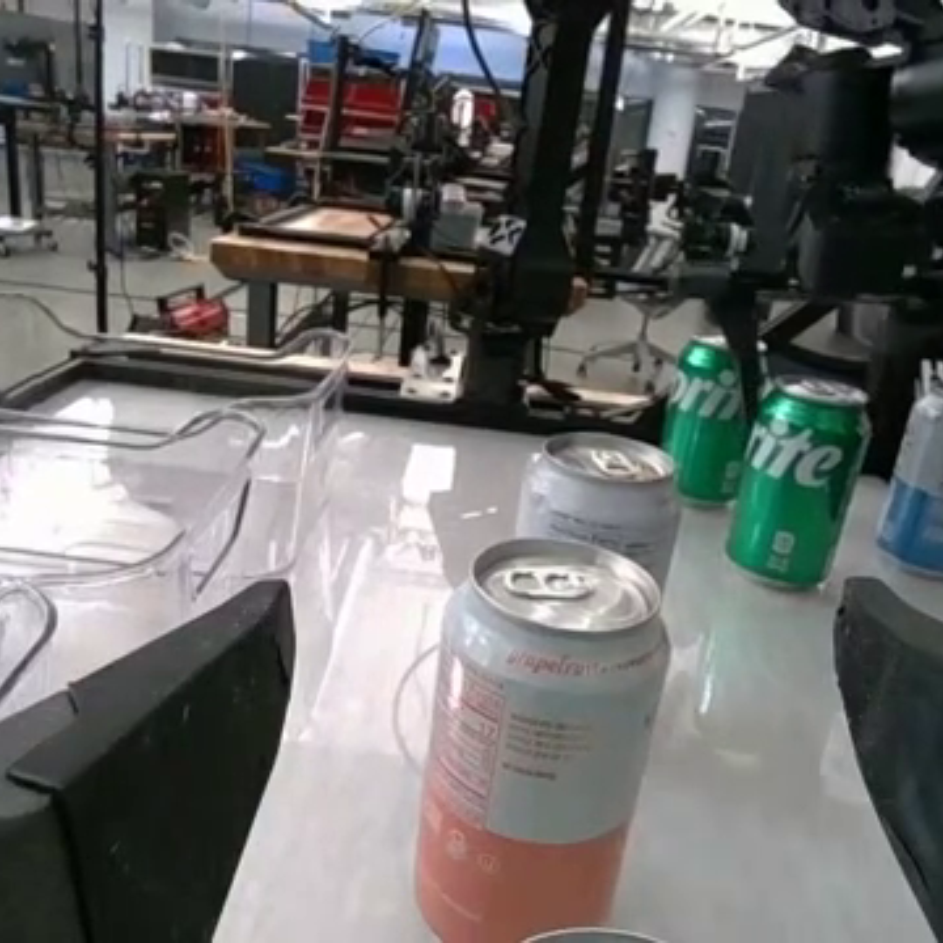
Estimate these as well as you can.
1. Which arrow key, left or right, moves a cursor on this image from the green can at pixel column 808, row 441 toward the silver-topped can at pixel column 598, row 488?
left
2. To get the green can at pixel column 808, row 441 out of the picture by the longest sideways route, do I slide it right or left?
left
